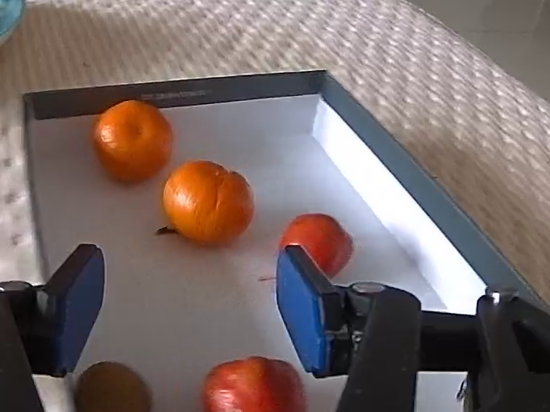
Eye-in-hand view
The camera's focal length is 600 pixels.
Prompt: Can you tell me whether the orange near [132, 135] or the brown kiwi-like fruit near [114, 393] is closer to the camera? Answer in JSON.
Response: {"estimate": "brown kiwi-like fruit"}

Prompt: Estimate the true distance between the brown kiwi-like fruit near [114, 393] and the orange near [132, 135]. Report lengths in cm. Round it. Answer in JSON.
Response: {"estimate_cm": 13}

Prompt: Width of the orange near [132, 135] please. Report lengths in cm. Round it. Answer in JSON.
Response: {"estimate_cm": 4}

